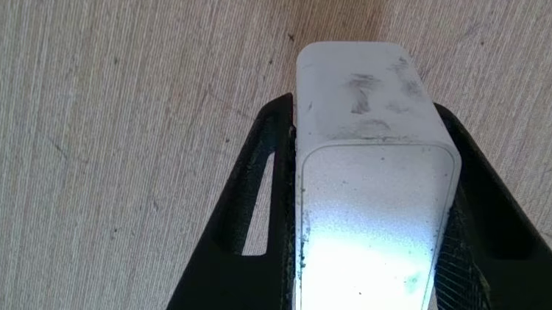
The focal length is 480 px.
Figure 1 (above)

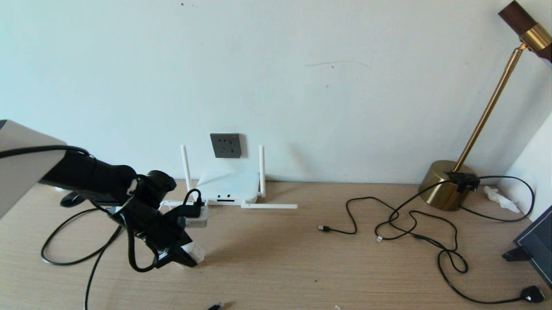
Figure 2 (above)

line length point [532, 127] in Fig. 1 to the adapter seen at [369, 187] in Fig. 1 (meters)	0.090
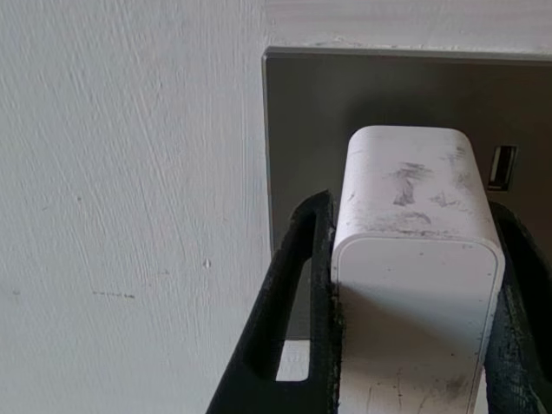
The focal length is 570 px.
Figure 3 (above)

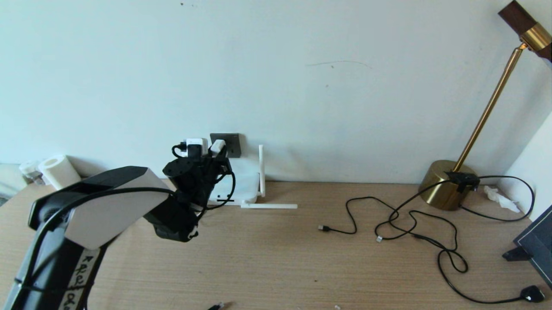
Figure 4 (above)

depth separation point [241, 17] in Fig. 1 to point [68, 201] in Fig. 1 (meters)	0.021
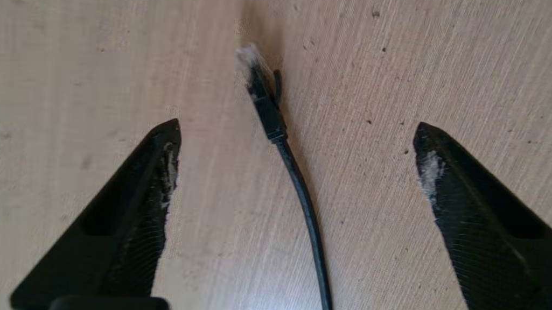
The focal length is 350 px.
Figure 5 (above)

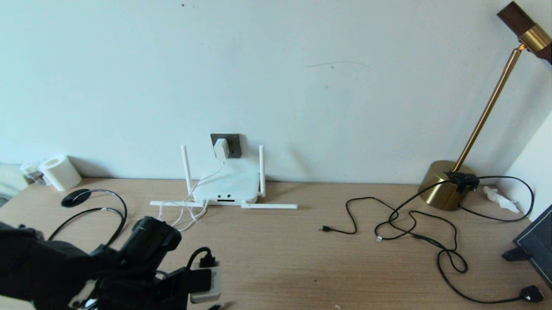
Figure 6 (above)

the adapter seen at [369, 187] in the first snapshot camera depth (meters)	0.093
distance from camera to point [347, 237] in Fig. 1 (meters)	0.099
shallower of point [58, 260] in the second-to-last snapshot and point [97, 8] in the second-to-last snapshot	point [58, 260] in the second-to-last snapshot
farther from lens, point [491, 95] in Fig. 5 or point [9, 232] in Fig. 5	point [9, 232] in Fig. 5
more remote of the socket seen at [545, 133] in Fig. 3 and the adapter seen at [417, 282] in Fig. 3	socket
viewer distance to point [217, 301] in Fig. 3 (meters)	0.182
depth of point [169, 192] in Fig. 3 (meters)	0.165
